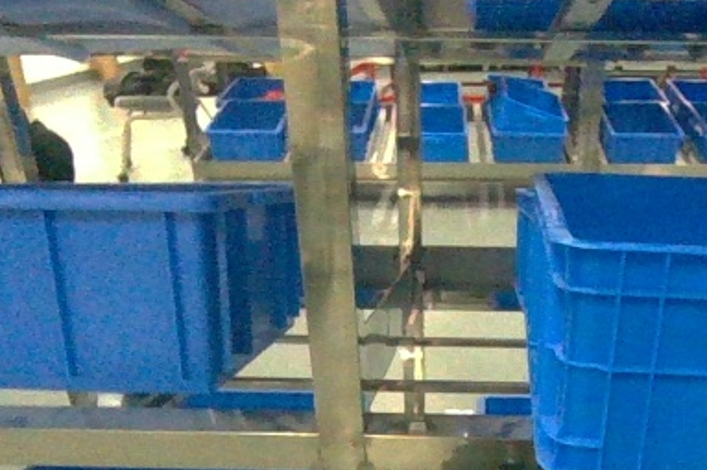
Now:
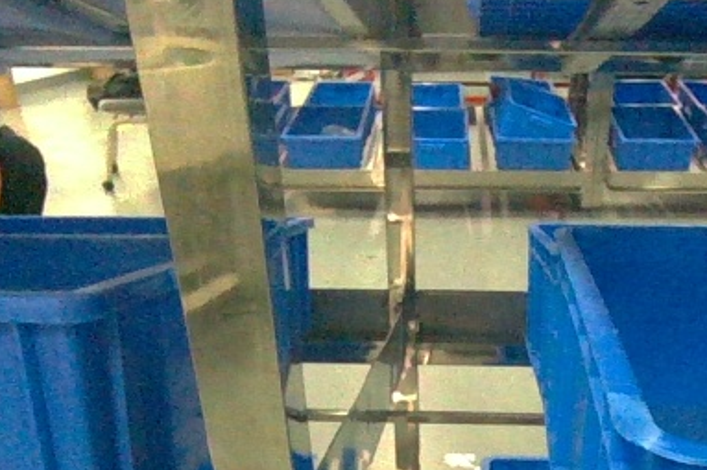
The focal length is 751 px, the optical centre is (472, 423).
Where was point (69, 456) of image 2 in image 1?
[190, 311]
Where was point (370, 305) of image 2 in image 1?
[383, 258]
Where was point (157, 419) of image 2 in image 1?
[242, 299]
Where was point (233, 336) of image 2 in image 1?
[323, 202]
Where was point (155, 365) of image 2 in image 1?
[242, 259]
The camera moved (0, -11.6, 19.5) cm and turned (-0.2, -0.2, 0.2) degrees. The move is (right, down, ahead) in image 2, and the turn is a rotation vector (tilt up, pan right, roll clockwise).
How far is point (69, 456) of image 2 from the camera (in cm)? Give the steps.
In image 1: (190, 311)
Lens distortion: small
With the camera's turn undone = (190, 311) rotated by (0.2, 0.2, -0.2) degrees = (192, 309)
Disparity in y = 309 - 456 = -147 px
Pixels from centre = 309 - 423 = -114 px
Depth = (focal length · move down - pixels from centre · move ahead) / disparity = (751 · (-11.6) - (-114) · 19.5) / (-147) = (-8711.6 - (-2223)) / (-147) = -6488.6 / (-147) = 44.1 cm
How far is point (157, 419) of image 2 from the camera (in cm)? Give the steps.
In image 1: (242, 299)
Lens distortion: small
With the camera's turn undone = (242, 299) rotated by (0.2, 0.2, -0.2) degrees = (244, 297)
Disparity in y = 297 - 419 = -122 px
Pixels from centre = 297 - 423 = -126 px
Depth = (focal length · move down - pixels from centre · move ahead) / disparity = (751 · (-11.6) - (-126) · 19.5) / (-122) = (-8711.6 - (-2457)) / (-122) = -6254.6 / (-122) = 51.3 cm
